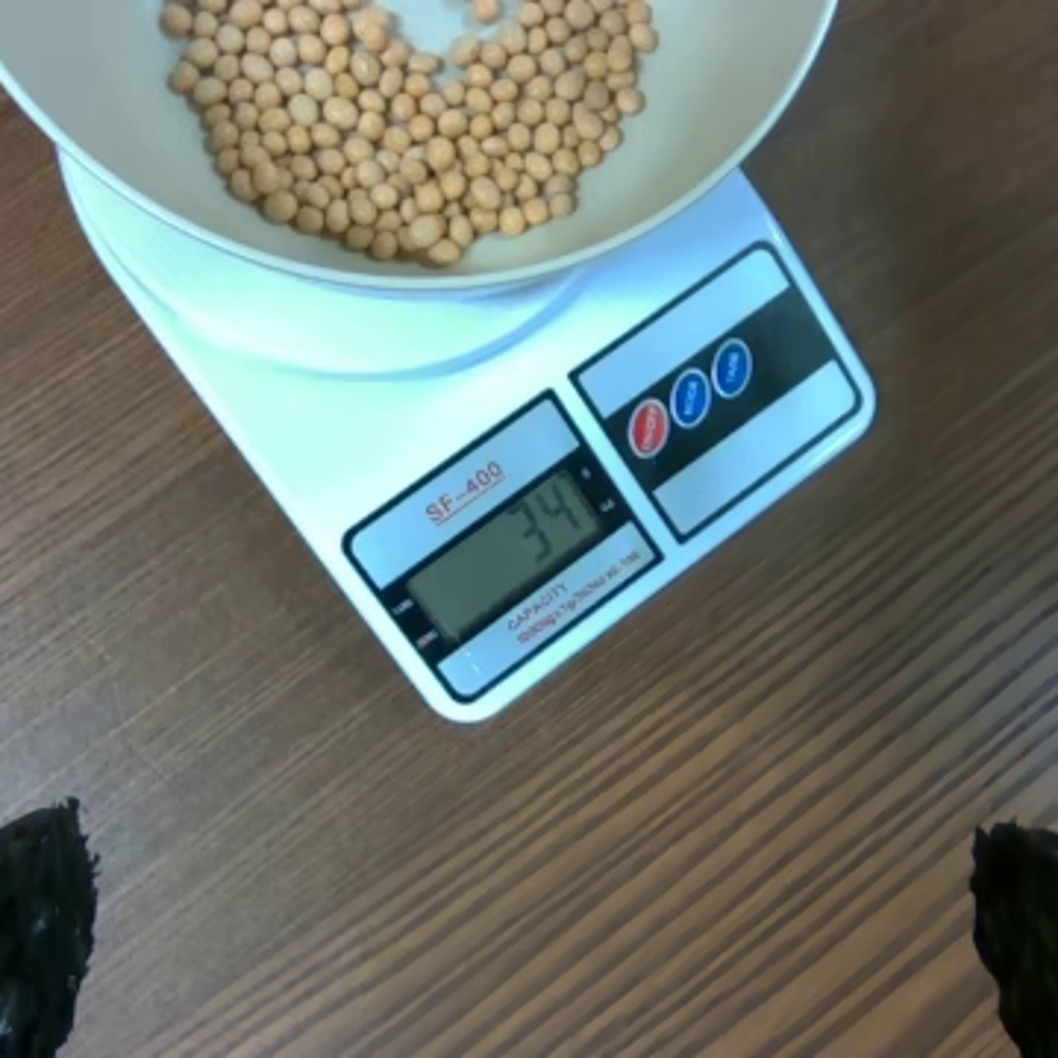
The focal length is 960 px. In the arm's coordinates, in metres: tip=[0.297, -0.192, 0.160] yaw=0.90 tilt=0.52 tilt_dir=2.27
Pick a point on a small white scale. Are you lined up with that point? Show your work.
Small white scale: pixel (518, 442)
Going straight down, the gripper lands at: (484, 688)
Error right in the picture ≈ 0.007 m
Error up in the picture ≈ 0.063 m
Picture right, in the arm's axes = (cos(yaw), sin(yaw)) = (cos(0.90), sin(0.90)) = (0.622, 0.783)
Picture up, in the arm's axes = (-sin(yaw), cos(yaw)) = (-0.783, 0.622)
Move = error right × picture right + error up × picture up = 0.007 × (0.622, 0.783) + 0.063 × (-0.783, 0.622) = (-0.045, 0.045) m
Goal = tip + move = (0.297, -0.192) + (-0.045, 0.045) = (0.252, -0.147) m
Distance to move = √((-0.045)² + 0.045²) = 0.064 m
Lined up (within 0.02 m)? 0.064 ≥ 0.02, so no
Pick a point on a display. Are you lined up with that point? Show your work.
Display: pixel (545, 527)
Going straight down, the gripper lands at: (484, 688)
Error right in the picture ≈ 0.015 m
Error up in the picture ≈ 0.042 m
Picture right, in the arm's axes = (cos(yaw), sin(yaw)) = (cos(0.90), sin(0.90)) = (0.622, 0.783)
Picture up, in the arm's axes = (-sin(yaw), cos(yaw)) = (-0.783, 0.622)
Move = error right × picture right + error up × picture up = 0.015 × (0.622, 0.783) + 0.042 × (-0.783, 0.622) = (-0.024, 0.038) m
Goal = tip + move = (0.297, -0.192) + (-0.024, 0.038) = (0.273, -0.154) m
Distance to move = √((-0.024)² + 0.038²) = 0.045 m
Lined up (within 0.02 m)? 0.045 ≥ 0.02, so no
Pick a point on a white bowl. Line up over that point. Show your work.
White bowl: pixel (80, 54)
Going straight down, the gripper lands at: (484, 688)
Error right in the picture ≈ -0.086 m
Error up in the picture ≈ 0.132 m
Picture right, in the arm's axes = (cos(yaw), sin(yaw)) = (cos(0.90), sin(0.90)) = (0.622, 0.783)
Picture up, in the arm's axes = (-sin(yaw), cos(yaw)) = (-0.783, 0.622)
Move = error right × picture right + error up × picture up = -0.086 × (0.622, 0.783) + 0.132 × (-0.783, 0.622) = (-0.157, 0.015) m
Goal = tip + move = (0.297, -0.192) + (-0.157, 0.015) = (0.140, -0.177) m
Distance to move = √((-0.157)² + 0.015²) = 0.158 m
Lined up to begin with (within 0.02 m)? 0.158 ≥ 0.02, so no
